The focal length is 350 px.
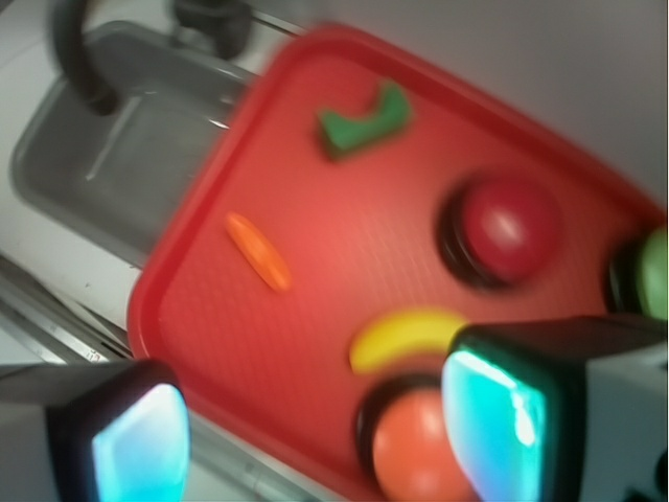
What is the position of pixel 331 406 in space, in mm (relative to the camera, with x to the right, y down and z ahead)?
(10, 109, 249)

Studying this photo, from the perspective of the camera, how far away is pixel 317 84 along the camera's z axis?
0.936ft

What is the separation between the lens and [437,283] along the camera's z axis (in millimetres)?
262

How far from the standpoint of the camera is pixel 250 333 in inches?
10.06

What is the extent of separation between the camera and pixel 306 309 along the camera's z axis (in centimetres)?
25.9

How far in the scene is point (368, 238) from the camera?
0.266 m

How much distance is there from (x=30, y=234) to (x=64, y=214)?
0.114ft

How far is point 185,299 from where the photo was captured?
10.18 inches

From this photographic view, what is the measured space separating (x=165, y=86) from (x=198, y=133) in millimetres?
56

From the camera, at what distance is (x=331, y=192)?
0.891 ft

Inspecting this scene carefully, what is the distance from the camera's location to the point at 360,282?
26.1 centimetres

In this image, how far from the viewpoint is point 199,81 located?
0.291m

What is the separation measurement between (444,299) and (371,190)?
101 millimetres

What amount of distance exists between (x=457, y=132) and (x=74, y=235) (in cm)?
32.7

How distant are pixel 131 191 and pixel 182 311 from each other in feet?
0.362

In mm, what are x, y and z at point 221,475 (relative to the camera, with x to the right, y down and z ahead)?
(-69, 158, 239)

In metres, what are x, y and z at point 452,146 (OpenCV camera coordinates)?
(0.110, -0.089, 0.278)

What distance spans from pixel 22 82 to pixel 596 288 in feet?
1.770
